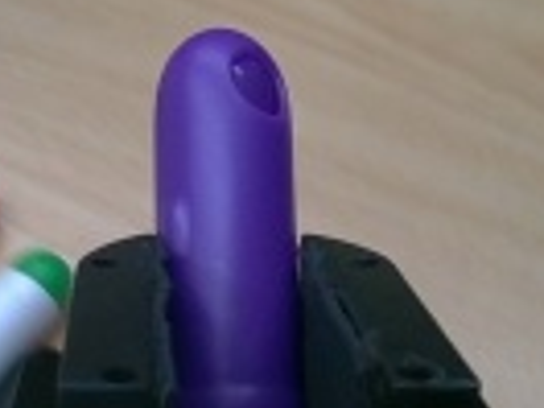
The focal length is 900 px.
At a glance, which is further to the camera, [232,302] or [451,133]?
[451,133]

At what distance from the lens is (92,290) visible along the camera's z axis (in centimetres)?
8.7

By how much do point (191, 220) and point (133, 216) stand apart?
11.1 cm

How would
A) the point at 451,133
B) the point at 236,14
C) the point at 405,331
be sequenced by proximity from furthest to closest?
the point at 236,14 > the point at 451,133 > the point at 405,331

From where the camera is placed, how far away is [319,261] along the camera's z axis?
0.317 feet

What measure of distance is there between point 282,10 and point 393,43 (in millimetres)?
32

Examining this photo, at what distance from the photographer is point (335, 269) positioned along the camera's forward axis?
94 millimetres

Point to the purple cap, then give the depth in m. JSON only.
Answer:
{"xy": [228, 236], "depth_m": 0.096}

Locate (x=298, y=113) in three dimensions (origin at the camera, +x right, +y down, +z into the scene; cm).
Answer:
(0.6, -2.3, 23.1)

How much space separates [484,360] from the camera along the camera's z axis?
19.1 centimetres

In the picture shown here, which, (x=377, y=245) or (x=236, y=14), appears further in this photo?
(x=236, y=14)

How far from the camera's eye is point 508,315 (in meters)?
0.199

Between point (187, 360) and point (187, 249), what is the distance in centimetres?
1.2

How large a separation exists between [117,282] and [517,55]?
0.612 ft

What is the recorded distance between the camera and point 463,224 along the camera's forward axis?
0.699 ft

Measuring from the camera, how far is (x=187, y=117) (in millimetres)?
104

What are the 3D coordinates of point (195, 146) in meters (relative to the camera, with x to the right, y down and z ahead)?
(-0.009, -0.006, 0.101)

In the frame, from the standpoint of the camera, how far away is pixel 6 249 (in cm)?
19.8
